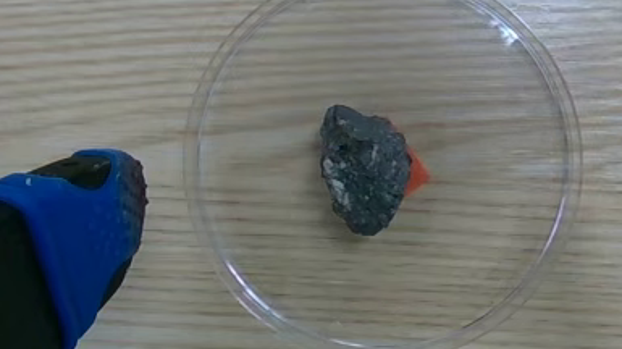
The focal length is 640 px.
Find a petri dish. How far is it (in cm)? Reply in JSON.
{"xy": [409, 46], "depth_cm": 15.3}
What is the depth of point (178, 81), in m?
0.158
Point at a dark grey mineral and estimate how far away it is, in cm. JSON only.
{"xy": [365, 162], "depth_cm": 14.2}
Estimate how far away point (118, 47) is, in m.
0.159
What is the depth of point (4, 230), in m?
0.080
